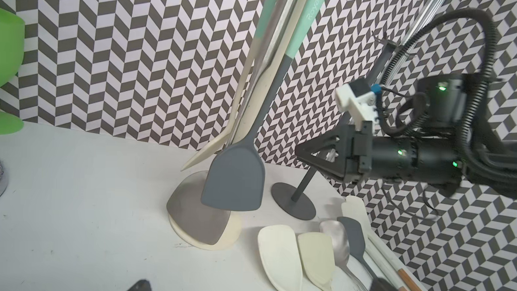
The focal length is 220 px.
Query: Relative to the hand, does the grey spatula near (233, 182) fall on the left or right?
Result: To center on the grey spatula near (233, 182), the arm must translate left.
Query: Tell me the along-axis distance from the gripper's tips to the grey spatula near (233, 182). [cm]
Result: Along the gripper's pointing direction, the grey spatula near (233, 182) lies ahead of the fingertips by 21.5 centimetres.
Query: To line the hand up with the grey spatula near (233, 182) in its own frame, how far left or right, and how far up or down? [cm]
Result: To center the grey spatula near (233, 182) on the tool axis, the gripper moves 1.9 centimetres left and 9.3 centimetres down.
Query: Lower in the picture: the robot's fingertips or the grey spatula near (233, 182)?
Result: The robot's fingertips are lower in the picture.
